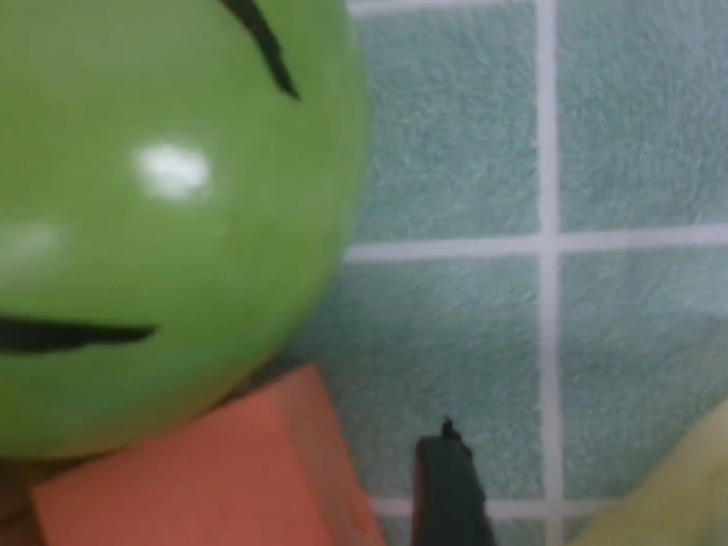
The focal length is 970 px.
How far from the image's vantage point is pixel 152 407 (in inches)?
4.35

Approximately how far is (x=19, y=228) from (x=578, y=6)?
100 mm

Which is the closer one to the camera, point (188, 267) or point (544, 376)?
point (188, 267)

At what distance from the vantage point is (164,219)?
9.8 centimetres

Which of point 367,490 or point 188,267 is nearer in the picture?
point 188,267

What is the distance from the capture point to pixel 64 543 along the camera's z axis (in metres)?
0.122

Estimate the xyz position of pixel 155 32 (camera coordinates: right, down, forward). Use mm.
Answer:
(-21, -25, 97)

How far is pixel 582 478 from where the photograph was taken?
0.507ft

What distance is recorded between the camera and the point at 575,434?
0.155 meters

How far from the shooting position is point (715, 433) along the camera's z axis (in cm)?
15.3

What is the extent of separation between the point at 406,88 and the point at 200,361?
0.226 ft

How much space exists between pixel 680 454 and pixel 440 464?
0.062 m

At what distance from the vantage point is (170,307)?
0.334 ft

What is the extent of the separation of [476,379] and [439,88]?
47mm

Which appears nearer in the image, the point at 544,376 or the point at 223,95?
the point at 223,95

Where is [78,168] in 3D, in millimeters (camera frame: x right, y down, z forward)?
(-28, -10, 93)

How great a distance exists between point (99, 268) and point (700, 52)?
10.3 centimetres

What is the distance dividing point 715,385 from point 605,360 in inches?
0.64

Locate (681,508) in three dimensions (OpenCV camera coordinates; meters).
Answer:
(0.047, 0.035, 0.151)

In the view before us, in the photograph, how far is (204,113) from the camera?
10.0 cm

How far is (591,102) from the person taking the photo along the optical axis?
0.513 feet
